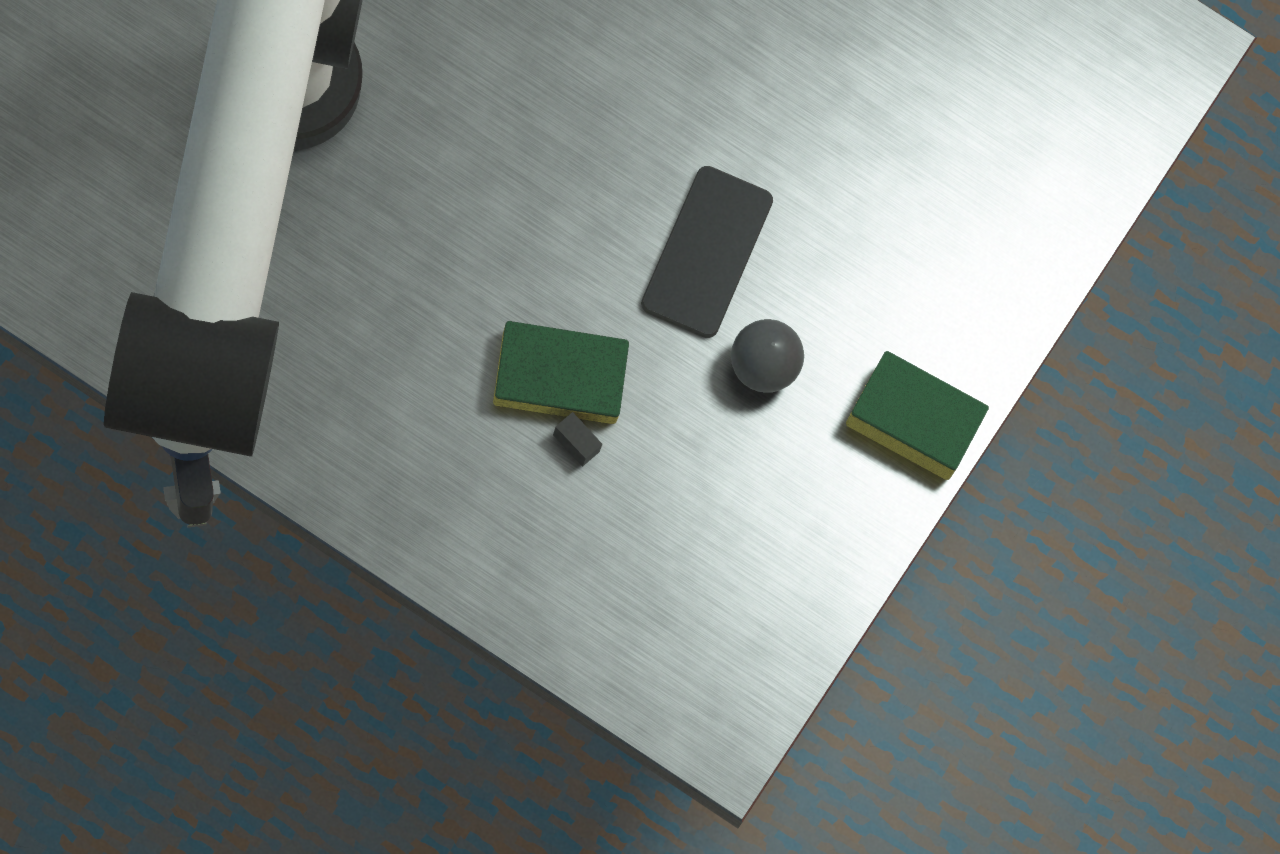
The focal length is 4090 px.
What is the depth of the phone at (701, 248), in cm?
373.7
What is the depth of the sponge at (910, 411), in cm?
371.2
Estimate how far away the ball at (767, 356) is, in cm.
369.8
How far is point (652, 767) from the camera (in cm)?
363.1
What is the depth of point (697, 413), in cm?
372.0
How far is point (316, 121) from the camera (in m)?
3.72
